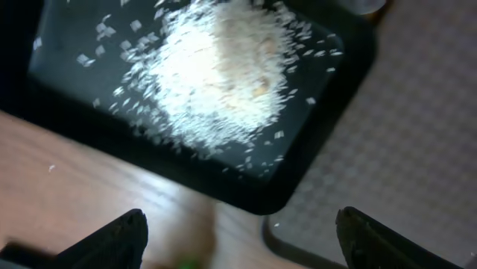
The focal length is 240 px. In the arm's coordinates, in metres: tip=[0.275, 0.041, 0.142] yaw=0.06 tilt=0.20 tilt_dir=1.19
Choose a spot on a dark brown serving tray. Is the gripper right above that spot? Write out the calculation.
Dark brown serving tray: at (417, 150)
Going straight down, the gripper lands at: (226, 127)
Gap right in the image ≈ 0.206 m
Gap up in the image ≈ -0.026 m
Image right, in the arm's axes = (cos(yaw), sin(yaw)) = (cos(0.06), sin(0.06)) = (0.998, 0.060)
Image up, in the arm's axes = (-sin(yaw), cos(yaw)) = (-0.060, 0.998)
Move = gap right × image right + gap up × image up = 0.206 × (0.998, 0.060) + (-0.026) × (-0.060, 0.998) = (0.207, -0.014) m
Goal = tip + move = (0.275, 0.041) + (0.207, -0.014) = (0.482, 0.027) m
Distance to move = √(0.207² + (-0.014)²) = 0.207 m
Lined up (within 0.02 m)? 0.207 ≥ 0.02, so no
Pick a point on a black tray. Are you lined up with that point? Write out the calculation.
Black tray: at (320, 127)
Going straight down, the gripper lands at: (226, 127)
Gap right in the image ≈ 0.086 m
Gap up in the image ≈ 0.005 m
Image right, in the arm's axes = (cos(yaw), sin(yaw)) = (cos(0.06), sin(0.06)) = (0.998, 0.060)
Image up, in the arm's axes = (-sin(yaw), cos(yaw)) = (-0.060, 0.998)
Move = gap right × image right + gap up × image up = 0.086 × (0.998, 0.060) + 0.005 × (-0.060, 0.998) = (0.086, 0.010) m
Goal = tip + move = (0.275, 0.041) + (0.086, 0.010) = (0.361, 0.051) m
Distance to move = √(0.086² + 0.010²) = 0.087 m
Lined up (within 0.02 m)? 0.087 ≥ 0.02, so no
